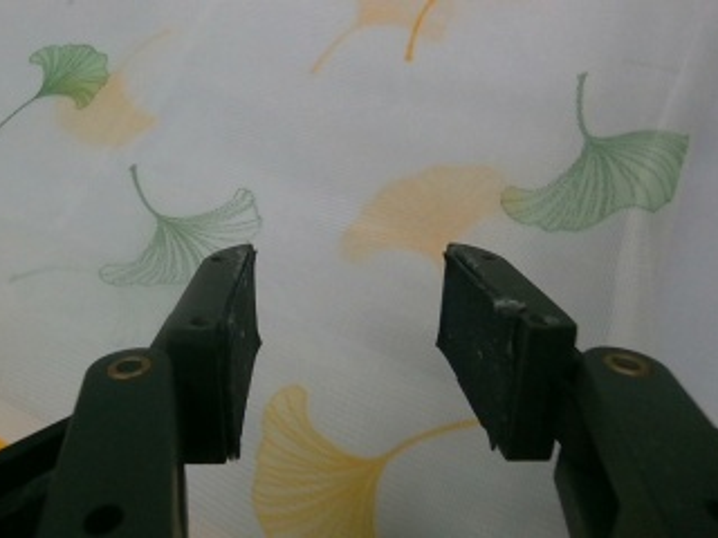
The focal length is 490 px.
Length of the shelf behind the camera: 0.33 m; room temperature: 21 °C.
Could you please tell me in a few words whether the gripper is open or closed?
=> The gripper is open.
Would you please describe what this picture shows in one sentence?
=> Two dark gripper jaws are held apart over a whitish, cloth-like surface printed with green, yellow and orange ginkgo leaves.
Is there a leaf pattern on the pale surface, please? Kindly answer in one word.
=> Yes
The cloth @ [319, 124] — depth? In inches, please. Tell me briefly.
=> About 6.9 in.
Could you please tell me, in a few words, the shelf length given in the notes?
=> 0.33 m
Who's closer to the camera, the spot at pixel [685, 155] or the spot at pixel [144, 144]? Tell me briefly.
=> The spot at pixel [685, 155] sits closer.
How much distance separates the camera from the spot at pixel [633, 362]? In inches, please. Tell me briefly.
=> 2.9 in from the camera.
